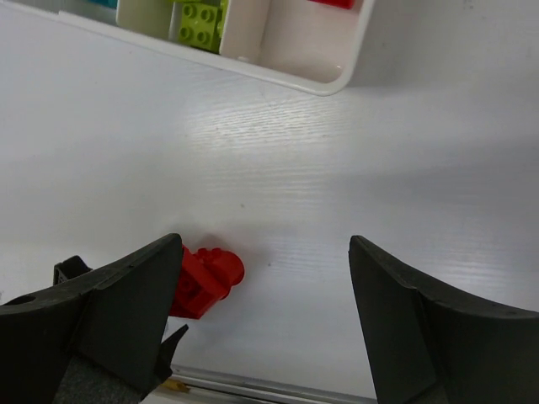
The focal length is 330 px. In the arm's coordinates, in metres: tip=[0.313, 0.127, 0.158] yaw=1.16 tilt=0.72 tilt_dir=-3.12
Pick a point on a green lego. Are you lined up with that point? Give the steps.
Green lego: at (200, 21)
Spot straight below the gripper: (330, 186)
Gap right in the image ≈ -0.101 m
Gap up in the image ≈ 0.132 m
Image right, in the arm's axes = (cos(yaw), sin(yaw)) = (cos(1.16), sin(1.16)) = (0.399, 0.917)
Image up, in the arm's axes = (-sin(yaw), cos(yaw)) = (-0.917, 0.399)
Move = gap right × image right + gap up × image up = -0.101 × (0.399, 0.917) + 0.132 × (-0.917, 0.399) = (-0.161, -0.040) m
Target = tip + move = (0.313, 0.127) + (-0.161, -0.040) = (0.152, 0.087) m
Distance to move = √((-0.161)² + (-0.040)²) = 0.166 m
Lined up (within 0.02 m)? 0.166 ≥ 0.02, so no
